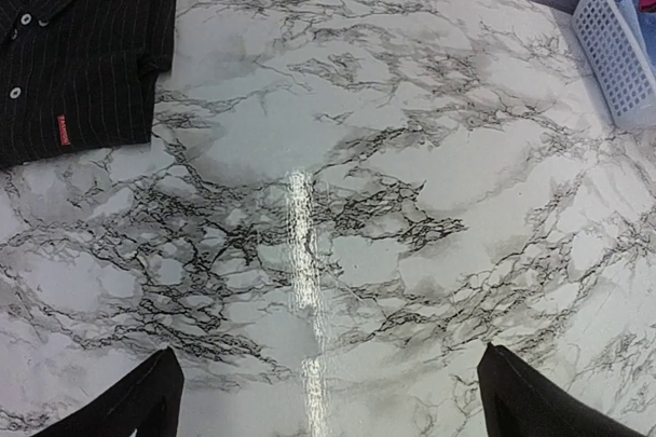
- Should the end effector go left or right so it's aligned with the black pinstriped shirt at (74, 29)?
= left
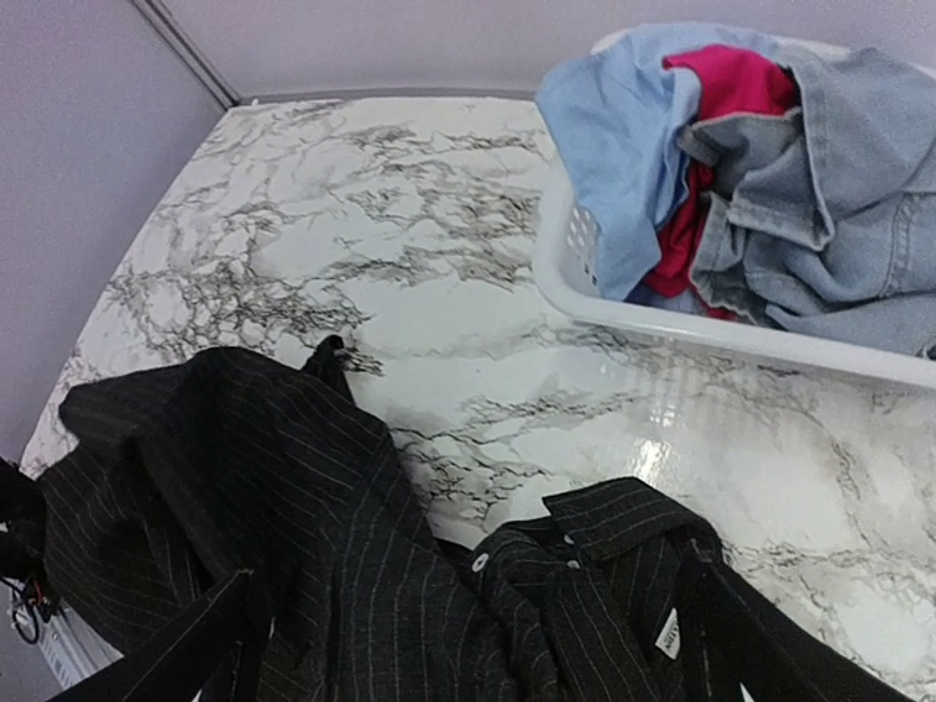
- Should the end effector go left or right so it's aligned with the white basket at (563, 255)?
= right
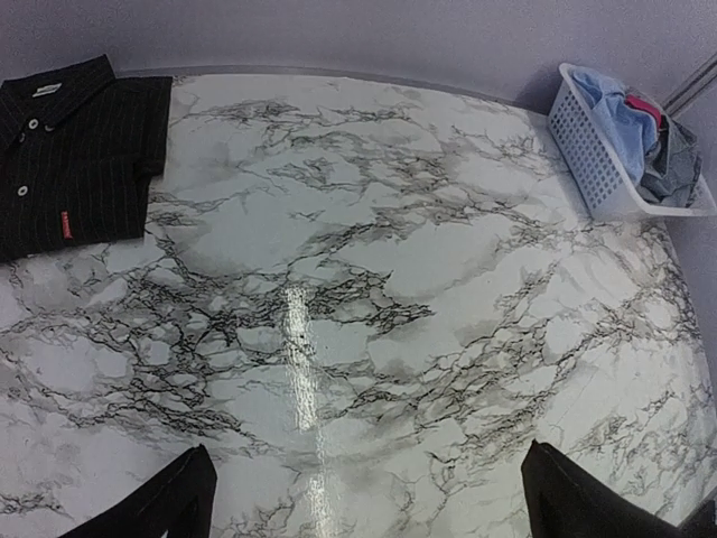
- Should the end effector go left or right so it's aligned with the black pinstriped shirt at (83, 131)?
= left
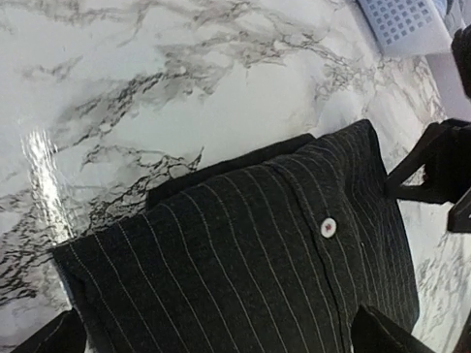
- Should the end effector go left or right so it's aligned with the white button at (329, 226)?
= right
